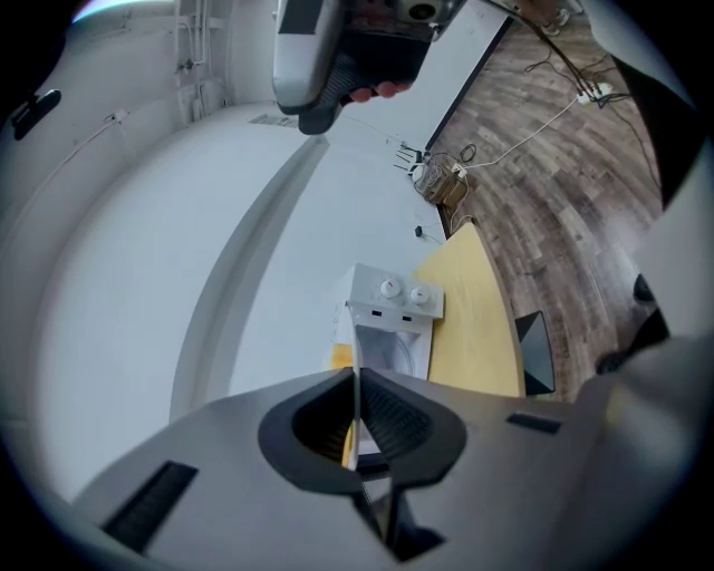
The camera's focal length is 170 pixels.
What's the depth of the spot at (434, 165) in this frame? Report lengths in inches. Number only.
53.3
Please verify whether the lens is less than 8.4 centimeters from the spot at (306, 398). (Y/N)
Y
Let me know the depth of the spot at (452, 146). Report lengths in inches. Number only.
61.3
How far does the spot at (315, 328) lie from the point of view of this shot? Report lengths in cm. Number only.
74.2
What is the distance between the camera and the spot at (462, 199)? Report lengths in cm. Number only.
135.8
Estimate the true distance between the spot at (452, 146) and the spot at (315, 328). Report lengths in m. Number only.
2.461
